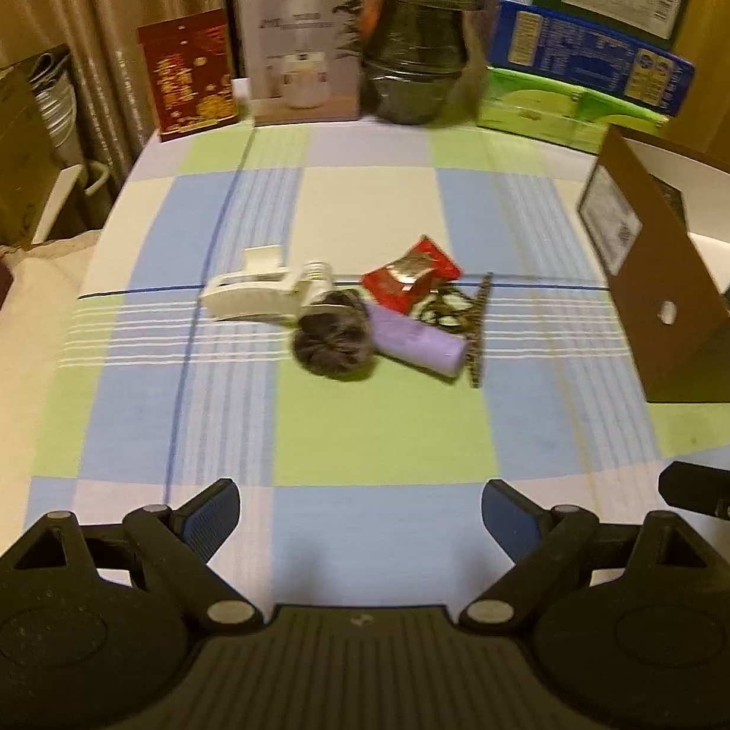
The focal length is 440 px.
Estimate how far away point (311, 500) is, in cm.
26.5
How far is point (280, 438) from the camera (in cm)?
28.6
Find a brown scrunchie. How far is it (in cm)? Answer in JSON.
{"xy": [332, 341], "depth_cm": 28.6}
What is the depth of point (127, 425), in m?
0.285
